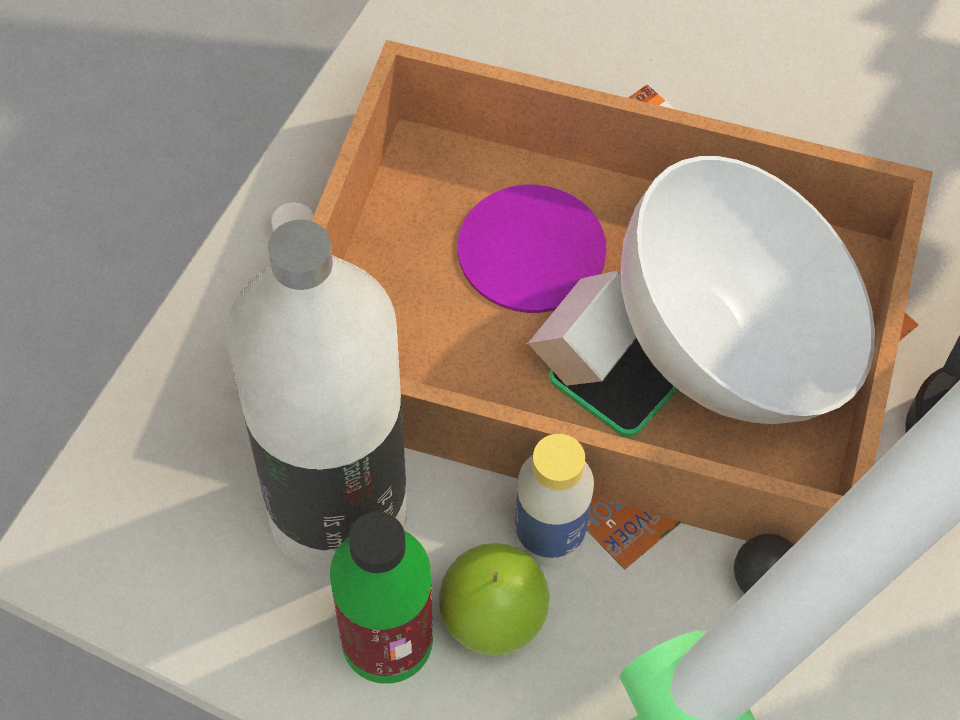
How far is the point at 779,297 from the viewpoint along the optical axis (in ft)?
3.714

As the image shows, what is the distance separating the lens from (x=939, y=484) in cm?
67.8

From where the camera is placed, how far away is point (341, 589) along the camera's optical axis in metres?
0.928

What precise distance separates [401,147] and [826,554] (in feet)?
1.876

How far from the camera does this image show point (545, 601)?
100.5 centimetres

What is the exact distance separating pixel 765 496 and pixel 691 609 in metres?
0.091

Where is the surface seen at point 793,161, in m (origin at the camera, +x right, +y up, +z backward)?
(0.210, 0.133, -1.138)

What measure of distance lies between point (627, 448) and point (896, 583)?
197mm

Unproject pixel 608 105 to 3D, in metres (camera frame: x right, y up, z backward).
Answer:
(0.087, 0.172, -1.144)

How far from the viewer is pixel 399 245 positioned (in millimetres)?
1173

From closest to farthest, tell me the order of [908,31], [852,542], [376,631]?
[852,542] → [376,631] → [908,31]

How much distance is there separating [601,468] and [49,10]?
146.7 cm

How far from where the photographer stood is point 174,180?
2.120 m

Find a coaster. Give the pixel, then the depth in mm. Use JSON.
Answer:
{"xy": [530, 247], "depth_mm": 1169}

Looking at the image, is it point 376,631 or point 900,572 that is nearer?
point 900,572

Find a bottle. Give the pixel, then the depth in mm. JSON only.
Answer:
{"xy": [383, 599], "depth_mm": 919}

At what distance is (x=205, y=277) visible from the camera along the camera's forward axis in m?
1.162

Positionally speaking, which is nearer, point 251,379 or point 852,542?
point 852,542

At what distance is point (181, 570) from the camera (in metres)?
1.058
